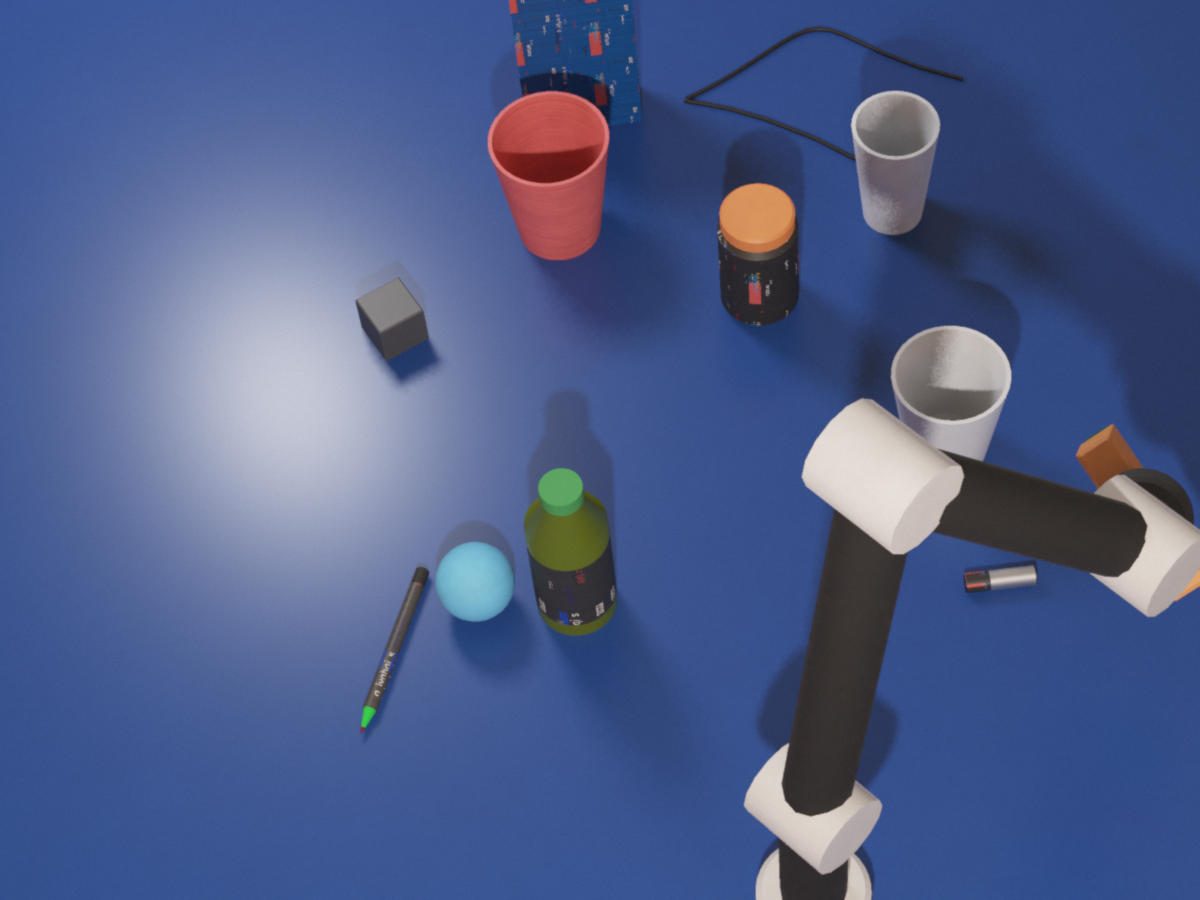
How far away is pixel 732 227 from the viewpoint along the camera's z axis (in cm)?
205.4

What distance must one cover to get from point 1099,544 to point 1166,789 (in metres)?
0.383

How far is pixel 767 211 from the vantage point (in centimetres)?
205.9

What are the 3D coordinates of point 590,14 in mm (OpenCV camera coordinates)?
(-7, -333, 2138)

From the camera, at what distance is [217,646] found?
2016 mm

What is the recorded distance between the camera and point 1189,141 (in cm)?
220.5

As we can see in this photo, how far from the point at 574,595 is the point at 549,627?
0.204 feet

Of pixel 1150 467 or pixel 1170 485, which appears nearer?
pixel 1170 485

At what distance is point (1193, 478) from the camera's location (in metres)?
2.038

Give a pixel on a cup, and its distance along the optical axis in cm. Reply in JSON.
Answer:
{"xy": [951, 388], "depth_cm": 205.6}

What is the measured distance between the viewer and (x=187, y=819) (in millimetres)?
1943

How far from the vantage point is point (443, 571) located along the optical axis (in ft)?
6.501

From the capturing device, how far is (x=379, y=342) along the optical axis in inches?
83.71

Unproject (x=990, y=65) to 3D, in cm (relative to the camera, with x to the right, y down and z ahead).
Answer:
(31.6, -31.1, 226.0)

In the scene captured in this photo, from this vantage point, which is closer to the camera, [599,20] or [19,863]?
[19,863]

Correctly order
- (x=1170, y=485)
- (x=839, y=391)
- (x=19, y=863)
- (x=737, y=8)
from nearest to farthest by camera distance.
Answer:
1. (x=1170, y=485)
2. (x=19, y=863)
3. (x=839, y=391)
4. (x=737, y=8)

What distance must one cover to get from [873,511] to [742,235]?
61.6 centimetres

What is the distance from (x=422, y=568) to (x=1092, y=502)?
605 mm

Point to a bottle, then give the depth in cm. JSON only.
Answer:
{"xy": [570, 555], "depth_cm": 191.0}
